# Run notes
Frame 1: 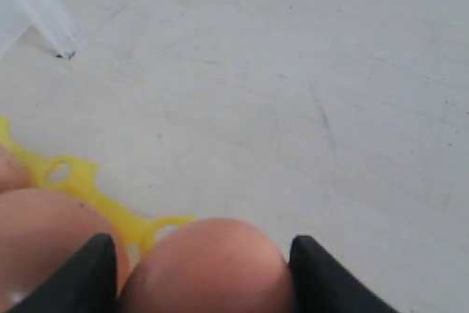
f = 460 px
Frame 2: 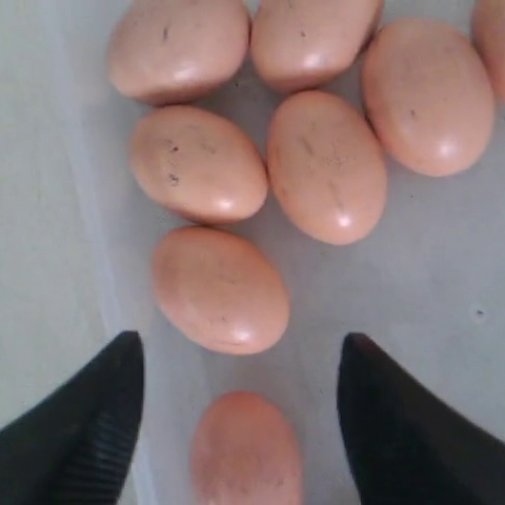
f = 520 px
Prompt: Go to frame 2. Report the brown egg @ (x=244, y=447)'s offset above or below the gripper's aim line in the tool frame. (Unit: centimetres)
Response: Down: 6.1 cm.

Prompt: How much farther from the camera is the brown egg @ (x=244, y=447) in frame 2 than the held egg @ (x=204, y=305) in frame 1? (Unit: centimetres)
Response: 8.9 cm.

